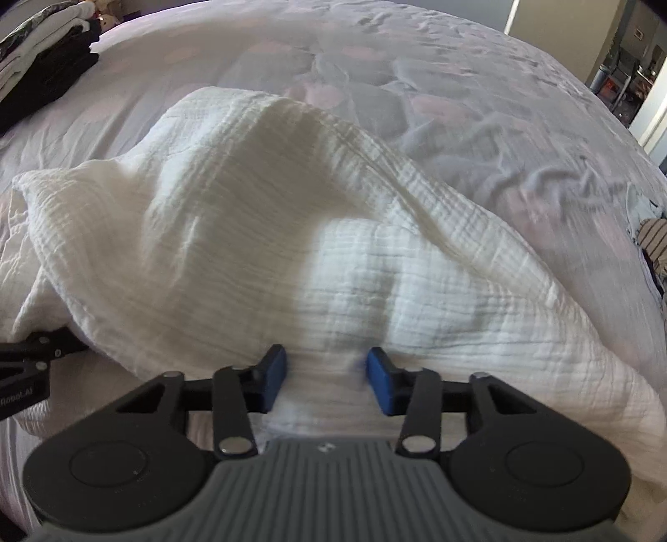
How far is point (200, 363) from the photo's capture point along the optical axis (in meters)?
0.125

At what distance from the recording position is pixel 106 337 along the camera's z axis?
106 mm

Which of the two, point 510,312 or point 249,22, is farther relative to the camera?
point 249,22

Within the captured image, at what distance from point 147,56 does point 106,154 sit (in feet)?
1.062

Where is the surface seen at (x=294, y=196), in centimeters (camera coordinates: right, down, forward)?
(-1.9, -4.6, 16.7)

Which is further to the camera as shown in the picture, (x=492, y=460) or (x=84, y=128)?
(x=84, y=128)

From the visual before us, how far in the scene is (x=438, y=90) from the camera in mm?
345

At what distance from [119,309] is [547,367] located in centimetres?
20.0

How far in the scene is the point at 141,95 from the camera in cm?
31.0

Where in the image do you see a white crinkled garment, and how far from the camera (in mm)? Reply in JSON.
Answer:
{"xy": [234, 217], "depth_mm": 149}

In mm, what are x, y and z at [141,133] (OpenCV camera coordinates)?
(-202, -160, 266)

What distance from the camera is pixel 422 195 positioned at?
7.22 inches

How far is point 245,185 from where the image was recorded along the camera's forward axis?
0.505 feet

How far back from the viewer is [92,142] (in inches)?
10.33

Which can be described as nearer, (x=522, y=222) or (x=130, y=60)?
(x=522, y=222)

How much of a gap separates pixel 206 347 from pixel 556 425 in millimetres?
132

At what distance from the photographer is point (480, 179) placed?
259 millimetres

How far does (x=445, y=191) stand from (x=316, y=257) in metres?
0.098

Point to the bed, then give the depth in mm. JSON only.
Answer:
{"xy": [480, 84], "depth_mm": 379}
